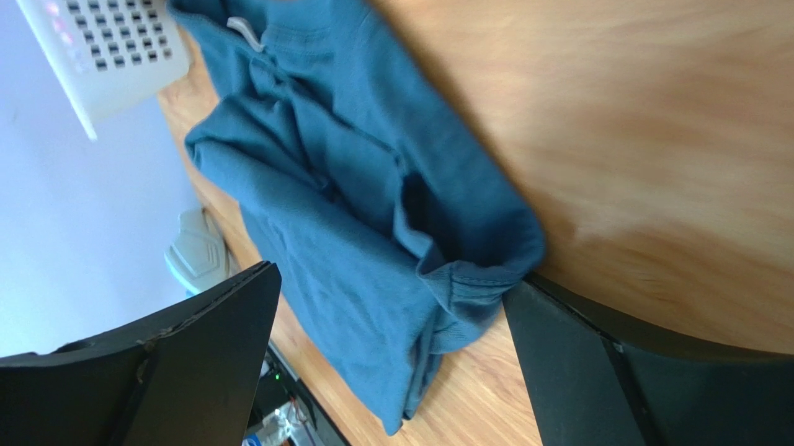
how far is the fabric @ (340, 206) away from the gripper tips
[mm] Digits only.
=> 59
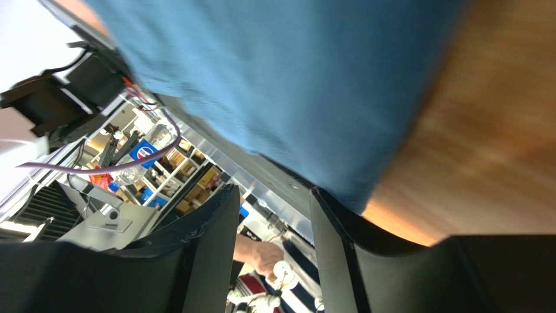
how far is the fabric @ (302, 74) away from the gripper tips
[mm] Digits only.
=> 82
